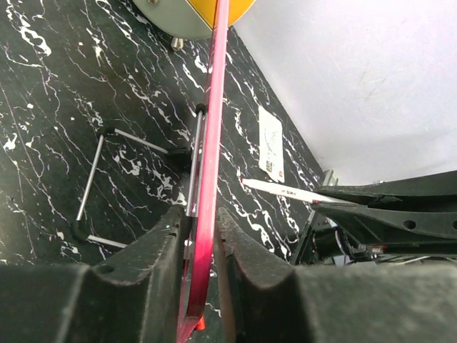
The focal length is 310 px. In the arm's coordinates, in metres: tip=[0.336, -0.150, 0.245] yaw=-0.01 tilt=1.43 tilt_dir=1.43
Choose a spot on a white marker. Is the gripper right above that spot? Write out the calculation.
White marker: pixel (270, 187)
Where the gripper would land: (38, 275)
Gap right in the image ≈ 0.133 m
Gap up in the image ≈ 0.075 m
Image right, in the arm's axes = (cos(yaw), sin(yaw)) = (cos(-0.01), sin(-0.01)) = (1.000, -0.010)
Image up, in the arm's axes = (-sin(yaw), cos(yaw)) = (0.010, 1.000)
Move = gap right · image right + gap up · image up = 0.133 · (1.000, -0.010) + 0.075 · (0.010, 1.000) = (0.134, 0.074) m
New position = tip + move = (0.336, -0.150) + (0.134, 0.074) = (0.470, -0.076) m
Distance to move = √(0.134² + 0.074²) = 0.153 m
Lined up (within 0.02 m)? 0.153 ≥ 0.02, so no
